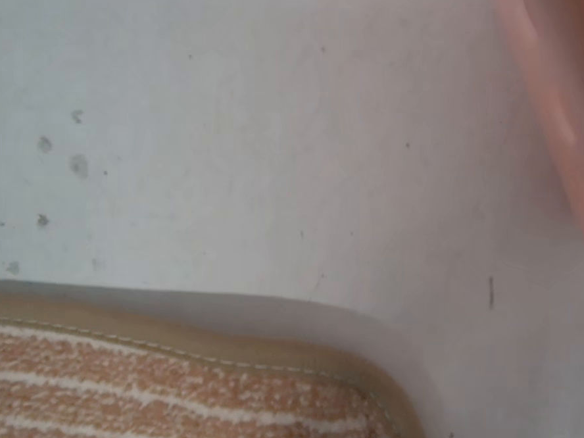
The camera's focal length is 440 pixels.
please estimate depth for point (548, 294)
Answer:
0.085 m
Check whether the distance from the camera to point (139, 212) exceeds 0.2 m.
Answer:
nope
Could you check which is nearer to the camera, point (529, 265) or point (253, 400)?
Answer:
point (529, 265)
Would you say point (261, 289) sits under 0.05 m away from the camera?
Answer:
nope
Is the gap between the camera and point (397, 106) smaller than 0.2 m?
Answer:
yep
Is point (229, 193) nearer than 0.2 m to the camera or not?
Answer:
yep
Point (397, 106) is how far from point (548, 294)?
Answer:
0.049 m
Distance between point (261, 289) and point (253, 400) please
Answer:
0.027 m
